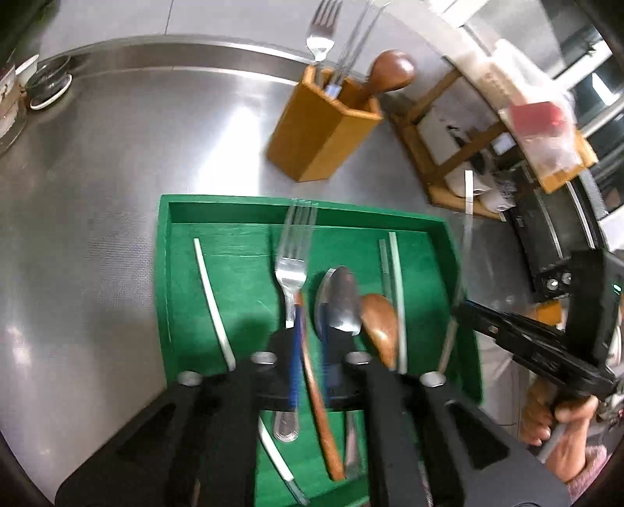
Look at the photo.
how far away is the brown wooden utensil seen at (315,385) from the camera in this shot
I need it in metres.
0.165 metres

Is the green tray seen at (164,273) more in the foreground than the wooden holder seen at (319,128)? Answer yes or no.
yes

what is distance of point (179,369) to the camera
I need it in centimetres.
13.0 centimetres

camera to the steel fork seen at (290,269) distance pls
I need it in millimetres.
184 millimetres

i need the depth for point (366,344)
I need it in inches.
7.9 inches

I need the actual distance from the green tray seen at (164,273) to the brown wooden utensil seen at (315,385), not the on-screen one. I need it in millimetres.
135 millimetres

